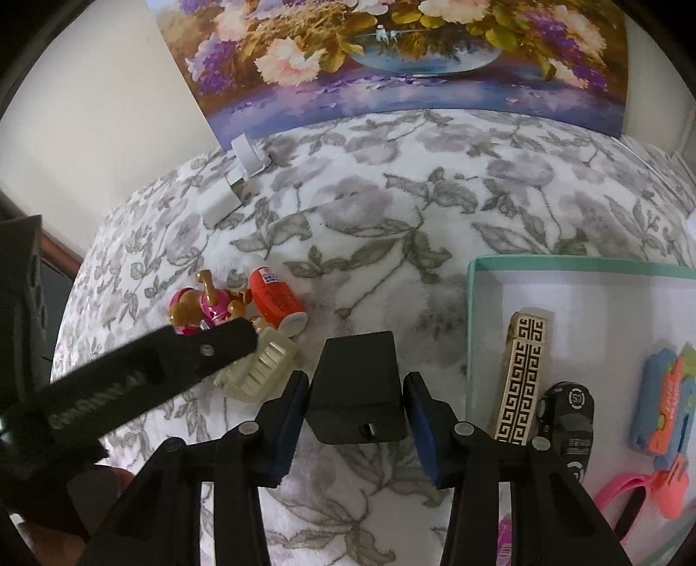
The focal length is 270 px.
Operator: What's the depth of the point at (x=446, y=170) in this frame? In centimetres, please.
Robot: 19.7 centimetres
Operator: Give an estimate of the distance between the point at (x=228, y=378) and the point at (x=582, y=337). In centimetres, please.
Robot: 21.4 centimetres
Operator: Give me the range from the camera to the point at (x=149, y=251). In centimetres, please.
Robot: 28.0 centimetres
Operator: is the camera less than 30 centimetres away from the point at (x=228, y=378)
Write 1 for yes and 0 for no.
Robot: 1
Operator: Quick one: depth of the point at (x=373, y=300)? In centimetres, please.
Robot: 17.0 centimetres
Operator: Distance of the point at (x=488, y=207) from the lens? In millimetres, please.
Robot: 172 millimetres
